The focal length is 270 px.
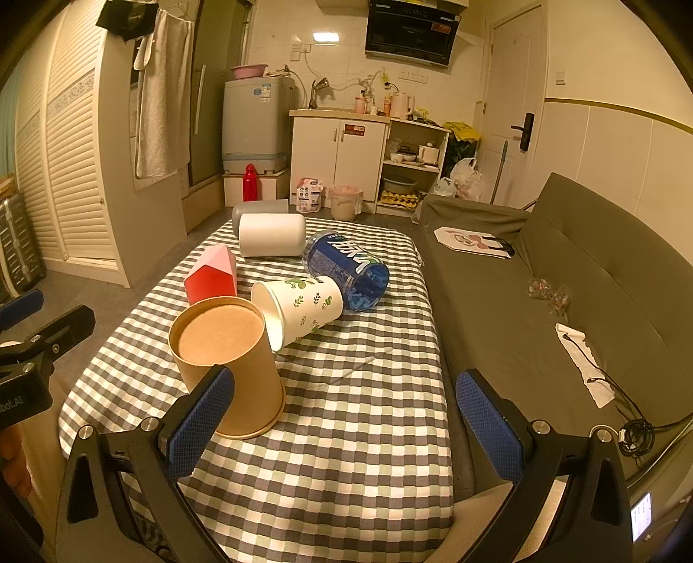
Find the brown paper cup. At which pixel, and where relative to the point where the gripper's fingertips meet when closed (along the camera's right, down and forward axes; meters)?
(230, 360), offset (-0.071, 0.005, 0.016)

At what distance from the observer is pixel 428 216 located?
45.08 inches

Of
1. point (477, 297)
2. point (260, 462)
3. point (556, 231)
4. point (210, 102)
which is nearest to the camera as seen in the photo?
point (260, 462)

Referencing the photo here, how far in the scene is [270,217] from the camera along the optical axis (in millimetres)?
385

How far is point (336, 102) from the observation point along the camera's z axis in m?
1.882

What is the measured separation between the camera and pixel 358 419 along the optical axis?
0.684 feet

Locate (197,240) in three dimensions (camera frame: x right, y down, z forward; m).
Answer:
(-0.944, -0.317, 1.482)

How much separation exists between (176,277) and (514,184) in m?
1.730

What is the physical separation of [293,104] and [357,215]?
1.146 metres

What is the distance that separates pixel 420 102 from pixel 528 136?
110.4 cm

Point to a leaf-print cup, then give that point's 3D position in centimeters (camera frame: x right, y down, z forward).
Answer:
[303, 308], at (-4.0, 1.6, 24.8)

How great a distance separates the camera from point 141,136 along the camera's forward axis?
2.745 ft

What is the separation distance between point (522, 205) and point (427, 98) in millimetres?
1324

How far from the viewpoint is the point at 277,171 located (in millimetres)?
1889

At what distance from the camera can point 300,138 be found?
1760mm

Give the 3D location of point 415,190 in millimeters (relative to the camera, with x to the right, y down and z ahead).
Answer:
(580, -850, 2102)

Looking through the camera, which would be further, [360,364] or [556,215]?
[556,215]

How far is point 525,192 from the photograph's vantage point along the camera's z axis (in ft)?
3.959

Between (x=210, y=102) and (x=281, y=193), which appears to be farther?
(x=281, y=193)
